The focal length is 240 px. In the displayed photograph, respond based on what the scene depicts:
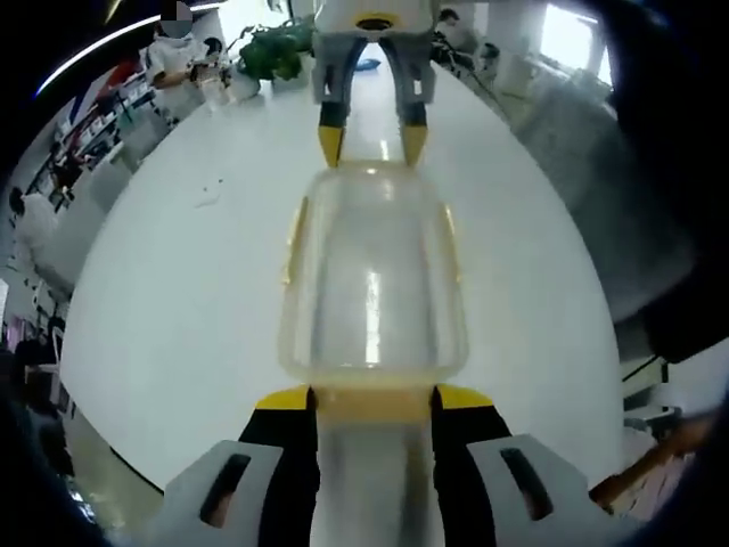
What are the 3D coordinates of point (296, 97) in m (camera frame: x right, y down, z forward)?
(-0.218, -0.516, 0.544)

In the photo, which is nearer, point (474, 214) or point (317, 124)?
point (474, 214)

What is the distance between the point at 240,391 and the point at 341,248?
0.179 m

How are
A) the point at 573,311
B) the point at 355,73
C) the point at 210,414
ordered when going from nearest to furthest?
1. the point at 210,414
2. the point at 573,311
3. the point at 355,73

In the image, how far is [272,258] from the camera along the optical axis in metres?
0.264

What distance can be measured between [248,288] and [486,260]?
0.884 feet

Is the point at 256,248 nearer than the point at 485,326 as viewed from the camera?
No

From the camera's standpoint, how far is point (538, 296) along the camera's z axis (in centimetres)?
22.5

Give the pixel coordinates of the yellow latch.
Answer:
(373, 401)

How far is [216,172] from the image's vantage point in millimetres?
373

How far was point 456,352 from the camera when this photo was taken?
0.198m

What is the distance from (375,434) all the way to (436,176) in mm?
327

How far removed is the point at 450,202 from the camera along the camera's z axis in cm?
29.3

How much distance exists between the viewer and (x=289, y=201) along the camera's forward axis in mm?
309

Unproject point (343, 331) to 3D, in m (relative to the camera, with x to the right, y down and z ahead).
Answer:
(-0.024, 0.048, 0.200)

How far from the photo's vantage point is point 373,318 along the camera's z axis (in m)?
0.205

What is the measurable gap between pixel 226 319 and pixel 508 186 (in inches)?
16.62

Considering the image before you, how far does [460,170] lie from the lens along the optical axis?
0.328m
